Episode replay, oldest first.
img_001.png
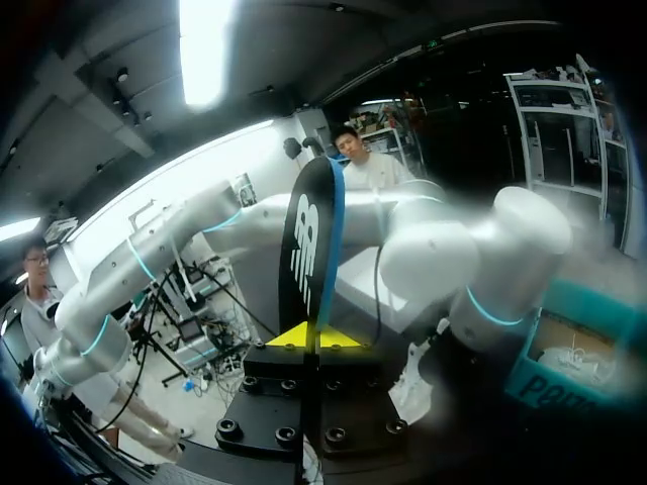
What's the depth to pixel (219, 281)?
In camera coordinates, pixel (219, 281) has a depth of 11.7 feet.
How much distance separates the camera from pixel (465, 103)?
In camera coordinates, pixel (465, 103) has a depth of 8.7 feet.
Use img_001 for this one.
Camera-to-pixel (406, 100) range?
Seen from the camera, pixel (406, 100) lies at a depth of 8.6 feet.
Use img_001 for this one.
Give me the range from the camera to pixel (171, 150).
The camera sees pixel (171, 150) at a depth of 11.6 feet.
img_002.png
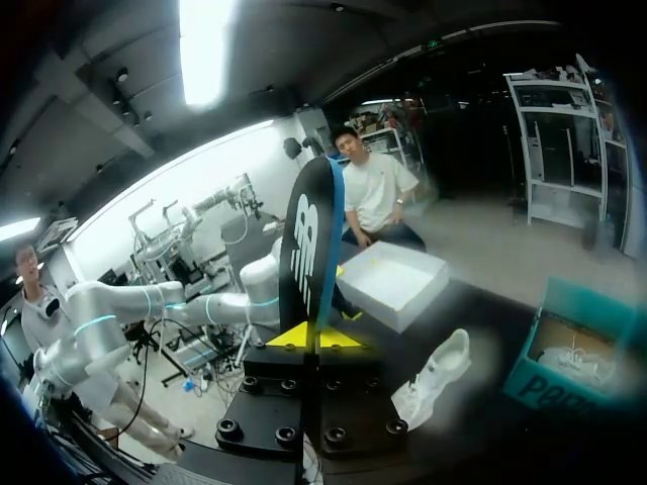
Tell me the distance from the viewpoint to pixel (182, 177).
In camera coordinates, pixel (182, 177) has a depth of 12.6 feet.
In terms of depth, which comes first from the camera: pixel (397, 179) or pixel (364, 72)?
The nearer to the camera, of pixel (397, 179) and pixel (364, 72), is pixel (397, 179).
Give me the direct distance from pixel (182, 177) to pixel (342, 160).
Taking depth into account, pixel (182, 177) and pixel (342, 160) are 11.9 feet apart.
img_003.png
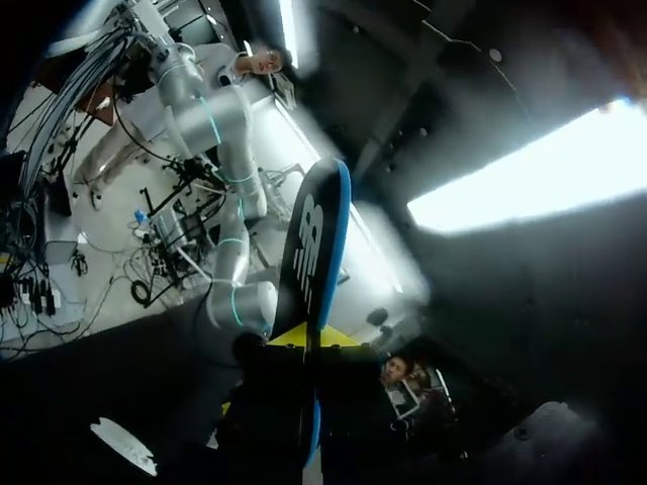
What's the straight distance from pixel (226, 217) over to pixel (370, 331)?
Going straight from pixel (226, 217) to pixel (370, 331) covers 16.1 feet.
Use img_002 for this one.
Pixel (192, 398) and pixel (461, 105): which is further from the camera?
Between pixel (192, 398) and pixel (461, 105), the object deeper in the scene is pixel (461, 105).
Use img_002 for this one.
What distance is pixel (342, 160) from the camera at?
By my estimate, pixel (342, 160) is 15.1 feet from the camera.
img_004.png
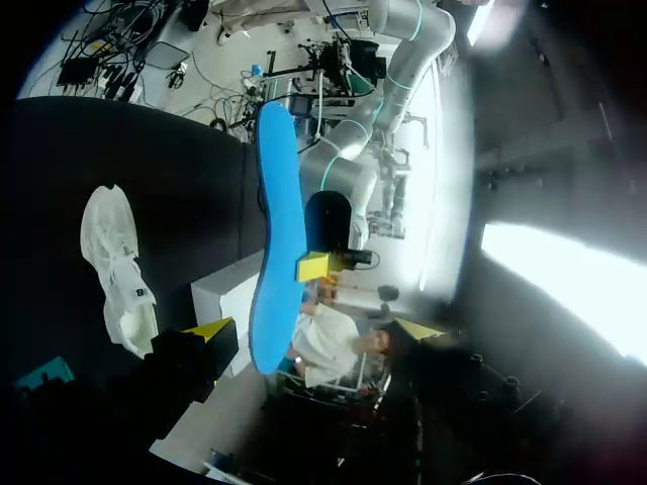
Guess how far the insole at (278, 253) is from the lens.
In camera coordinates, the insole at (278, 253) has a depth of 0.5 feet.
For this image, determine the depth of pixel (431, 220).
Along the camera's viewing axis, pixel (431, 220) is 14.1 feet out.
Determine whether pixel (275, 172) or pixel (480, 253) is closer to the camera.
Checking pixel (275, 172) against pixel (480, 253), the one with less depth is pixel (275, 172).
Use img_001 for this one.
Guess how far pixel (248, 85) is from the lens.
From where the picture was taken, pixel (248, 85) is about 11.0 feet away.
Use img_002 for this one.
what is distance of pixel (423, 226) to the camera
In camera coordinates, pixel (423, 226) has a depth of 9.0 feet.
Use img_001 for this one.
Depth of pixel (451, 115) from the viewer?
The z-distance from the camera to pixel (451, 115) is 9.9 feet.
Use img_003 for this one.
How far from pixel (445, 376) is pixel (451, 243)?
A string stretched from pixel (451, 243) to pixel (445, 376) would measure 9.4 feet.
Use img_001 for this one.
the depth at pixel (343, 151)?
From the lens, pixel (343, 151) is about 4.6 feet away.
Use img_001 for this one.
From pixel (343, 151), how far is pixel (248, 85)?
Taking depth into account, pixel (343, 151) and pixel (248, 85) are 12.0 feet apart.
